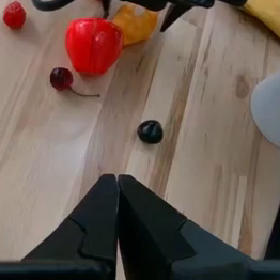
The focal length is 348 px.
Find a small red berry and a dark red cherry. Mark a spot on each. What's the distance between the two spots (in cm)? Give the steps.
Small red berry: pixel (15, 14), depth ≈ 34.4 cm
Dark red cherry: pixel (62, 78), depth ≈ 33.5 cm
Gap in the image plane ≈ 8.1 cm
Depth gap = 34.4 − 33.5 = 0.9 cm
Total distance = √(gap in the image plane² + depth gap²) = √(8.1² + 0.9²) = 8.1 cm
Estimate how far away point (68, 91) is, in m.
0.352
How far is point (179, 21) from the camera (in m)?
0.424
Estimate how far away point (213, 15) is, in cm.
44.4
